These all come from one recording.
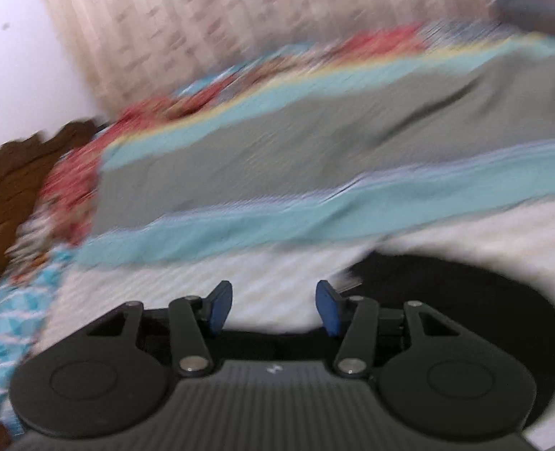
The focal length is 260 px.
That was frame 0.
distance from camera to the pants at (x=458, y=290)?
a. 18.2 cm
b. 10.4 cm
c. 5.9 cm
a. 18.2 cm
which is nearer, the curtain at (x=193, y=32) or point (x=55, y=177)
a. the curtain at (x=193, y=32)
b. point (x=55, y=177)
b. point (x=55, y=177)
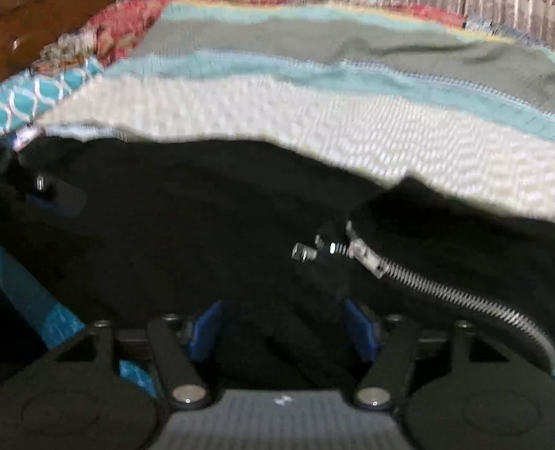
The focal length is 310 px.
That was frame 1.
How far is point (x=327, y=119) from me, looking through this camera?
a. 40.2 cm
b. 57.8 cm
a. 40.2 cm
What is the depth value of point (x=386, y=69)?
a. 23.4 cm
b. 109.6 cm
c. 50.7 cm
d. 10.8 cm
c. 50.7 cm
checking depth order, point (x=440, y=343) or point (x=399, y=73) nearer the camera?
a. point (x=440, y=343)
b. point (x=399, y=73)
a. point (x=440, y=343)
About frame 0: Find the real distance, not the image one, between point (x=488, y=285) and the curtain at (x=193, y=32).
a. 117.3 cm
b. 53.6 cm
a. 117.3 cm
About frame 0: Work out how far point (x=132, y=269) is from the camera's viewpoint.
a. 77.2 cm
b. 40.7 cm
b. 40.7 cm
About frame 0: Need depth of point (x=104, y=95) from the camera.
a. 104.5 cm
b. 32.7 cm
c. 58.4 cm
a. 104.5 cm
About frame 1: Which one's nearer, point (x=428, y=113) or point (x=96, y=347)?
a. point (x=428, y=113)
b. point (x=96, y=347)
b. point (x=96, y=347)
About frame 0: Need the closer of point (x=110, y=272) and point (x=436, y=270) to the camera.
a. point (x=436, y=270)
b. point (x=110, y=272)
a. point (x=436, y=270)
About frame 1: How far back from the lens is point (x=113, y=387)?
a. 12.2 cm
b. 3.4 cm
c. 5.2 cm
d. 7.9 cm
c. 5.2 cm
